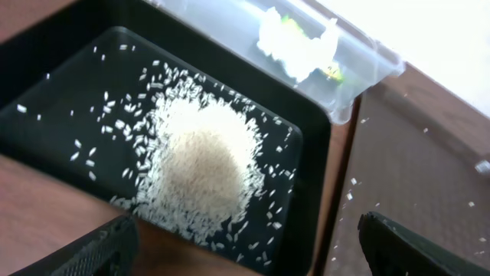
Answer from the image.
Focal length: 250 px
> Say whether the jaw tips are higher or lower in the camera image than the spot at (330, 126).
In the camera image, the jaw tips appear lower than the spot at (330, 126).
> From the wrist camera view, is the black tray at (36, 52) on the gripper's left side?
Yes
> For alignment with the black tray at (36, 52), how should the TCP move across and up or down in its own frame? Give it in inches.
The gripper should go 6.6 inches left and 1.9 inches up.
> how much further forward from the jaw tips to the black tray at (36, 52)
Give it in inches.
Something like 5.4 inches.
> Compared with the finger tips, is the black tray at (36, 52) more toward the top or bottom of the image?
The black tray at (36, 52) is nearer the top of the image than the finger tips.
